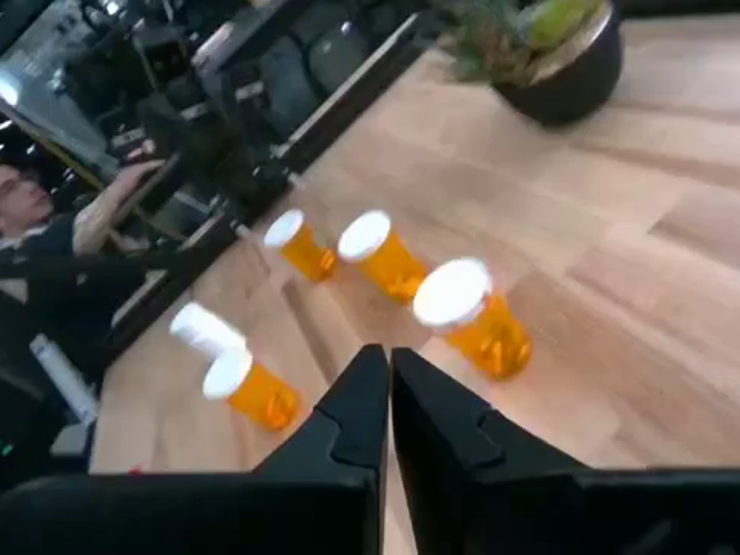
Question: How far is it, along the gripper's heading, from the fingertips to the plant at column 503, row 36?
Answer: 0.323 m.

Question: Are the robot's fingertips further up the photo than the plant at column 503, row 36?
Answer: No.

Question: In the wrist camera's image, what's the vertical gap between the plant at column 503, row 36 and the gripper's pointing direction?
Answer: 0.094 m up.

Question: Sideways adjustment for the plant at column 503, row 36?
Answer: 0.108 m to the right.

